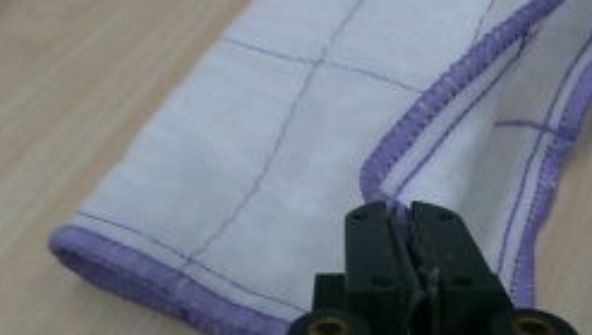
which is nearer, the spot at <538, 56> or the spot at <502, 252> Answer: The spot at <502, 252>.
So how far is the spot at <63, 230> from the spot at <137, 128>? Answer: About 5.0 centimetres.
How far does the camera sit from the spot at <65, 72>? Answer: About 20.5 centimetres.
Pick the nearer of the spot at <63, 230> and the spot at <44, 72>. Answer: The spot at <63, 230>.
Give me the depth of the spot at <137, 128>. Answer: About 18.6 centimetres.
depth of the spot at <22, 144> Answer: About 18.7 centimetres.
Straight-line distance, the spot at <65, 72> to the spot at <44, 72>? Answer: About 0.8 centimetres.
